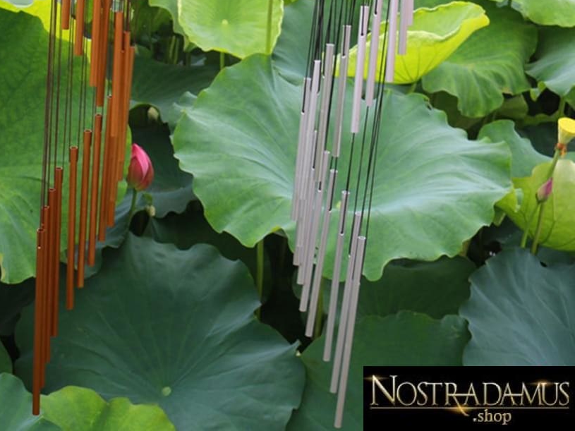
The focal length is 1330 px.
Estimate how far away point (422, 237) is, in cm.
197.5
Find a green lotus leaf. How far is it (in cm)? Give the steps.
Pixel: (399, 179)
Edges: (173, 134), (498, 199)
Apparent span = sqrt((498 - 173)^2 + (199 - 134)^2) = 331 px
Real span ≈ 53.5 cm
Distance = focal length * real span / apparent span = 1330 * 53.5 / 331 = 215.0 cm
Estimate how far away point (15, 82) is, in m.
2.114
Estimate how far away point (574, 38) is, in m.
2.719
